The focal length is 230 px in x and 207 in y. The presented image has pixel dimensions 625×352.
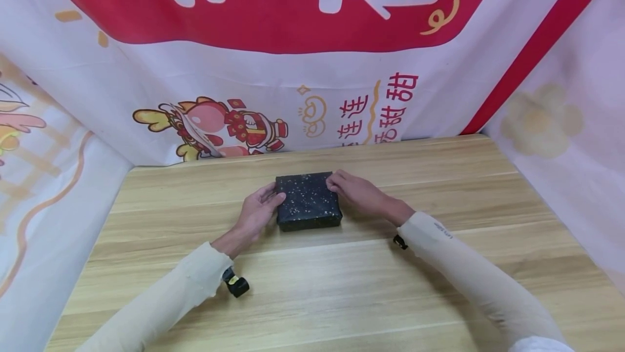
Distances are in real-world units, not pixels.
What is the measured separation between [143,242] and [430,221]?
583 millimetres

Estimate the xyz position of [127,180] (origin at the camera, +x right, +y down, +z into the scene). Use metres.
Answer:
(-0.498, 0.013, 0.614)

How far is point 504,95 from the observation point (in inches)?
22.67

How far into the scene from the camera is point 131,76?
1.437 ft

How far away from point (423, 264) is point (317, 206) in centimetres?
24.6

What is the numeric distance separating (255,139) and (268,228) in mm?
273

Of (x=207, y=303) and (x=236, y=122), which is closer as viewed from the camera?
(x=207, y=303)

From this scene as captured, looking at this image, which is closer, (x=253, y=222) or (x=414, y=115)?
(x=253, y=222)

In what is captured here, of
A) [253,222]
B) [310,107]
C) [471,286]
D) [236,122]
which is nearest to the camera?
[471,286]

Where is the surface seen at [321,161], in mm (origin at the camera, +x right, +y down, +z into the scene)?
(12, -41, 625)

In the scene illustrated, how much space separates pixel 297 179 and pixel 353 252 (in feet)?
0.68

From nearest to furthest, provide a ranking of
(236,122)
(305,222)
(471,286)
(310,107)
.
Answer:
1. (471,286)
2. (305,222)
3. (310,107)
4. (236,122)

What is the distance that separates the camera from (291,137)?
0.62 m

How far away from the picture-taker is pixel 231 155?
661mm

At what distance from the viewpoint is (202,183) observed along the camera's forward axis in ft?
1.97

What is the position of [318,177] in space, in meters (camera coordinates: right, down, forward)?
(0.002, 0.005, 0.520)

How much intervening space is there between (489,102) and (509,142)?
5.05 inches

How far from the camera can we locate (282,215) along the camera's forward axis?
1.533ft

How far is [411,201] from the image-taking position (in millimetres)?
548

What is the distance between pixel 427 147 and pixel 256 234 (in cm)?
52.8

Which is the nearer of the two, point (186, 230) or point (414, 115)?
point (186, 230)

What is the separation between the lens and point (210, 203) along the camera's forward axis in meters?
0.56

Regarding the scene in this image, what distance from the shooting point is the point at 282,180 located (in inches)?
20.58
